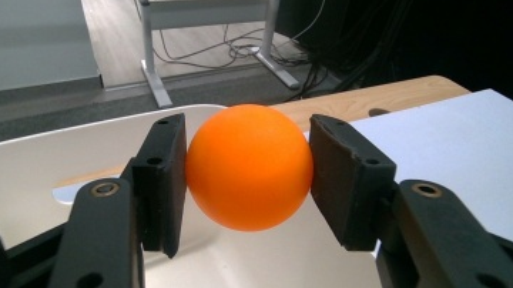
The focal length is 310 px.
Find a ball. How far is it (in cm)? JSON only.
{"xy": [248, 167], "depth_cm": 10.0}
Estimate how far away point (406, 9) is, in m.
1.370
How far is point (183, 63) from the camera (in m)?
2.023
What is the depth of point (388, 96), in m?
0.587
